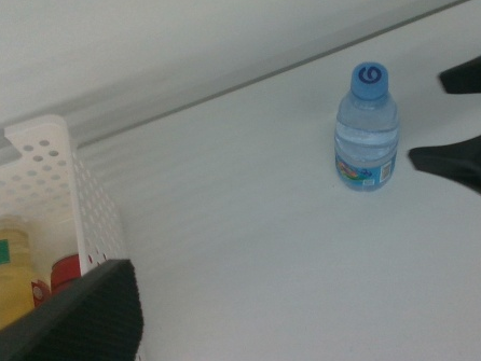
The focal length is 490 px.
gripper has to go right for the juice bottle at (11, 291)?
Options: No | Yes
No
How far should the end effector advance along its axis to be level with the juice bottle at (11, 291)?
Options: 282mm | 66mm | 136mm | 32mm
282mm
